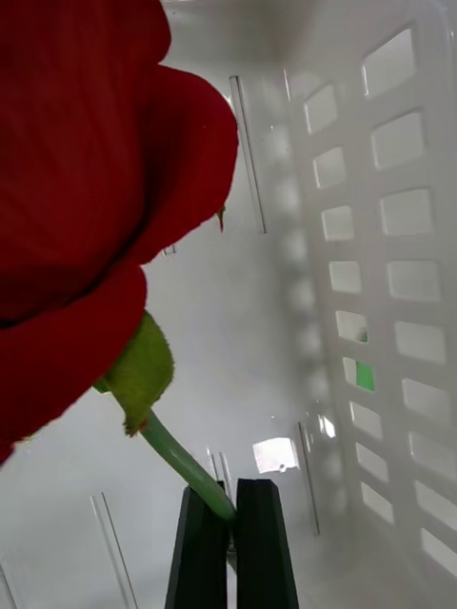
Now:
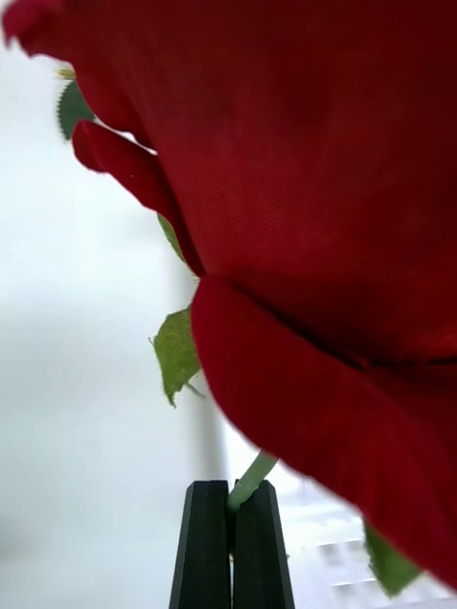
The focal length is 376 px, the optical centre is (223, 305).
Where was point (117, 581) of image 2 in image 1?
out of view
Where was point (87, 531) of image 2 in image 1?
out of view
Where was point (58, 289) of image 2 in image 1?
out of view
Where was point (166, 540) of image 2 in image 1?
out of view
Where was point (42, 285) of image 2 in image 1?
out of view
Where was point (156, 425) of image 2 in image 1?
out of view
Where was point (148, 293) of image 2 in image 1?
out of view
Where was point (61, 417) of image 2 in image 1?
out of view
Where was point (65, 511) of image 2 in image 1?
out of view
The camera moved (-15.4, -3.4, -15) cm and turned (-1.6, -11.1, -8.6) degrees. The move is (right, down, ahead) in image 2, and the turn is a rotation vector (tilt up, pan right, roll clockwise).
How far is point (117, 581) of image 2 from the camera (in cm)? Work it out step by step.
Same point in image 1: out of view, so can't triangulate
Depth by eye ~ 35.9 cm
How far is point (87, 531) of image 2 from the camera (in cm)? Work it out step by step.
Same point in image 1: out of view, so can't triangulate
Depth by eye ~ 34.7 cm
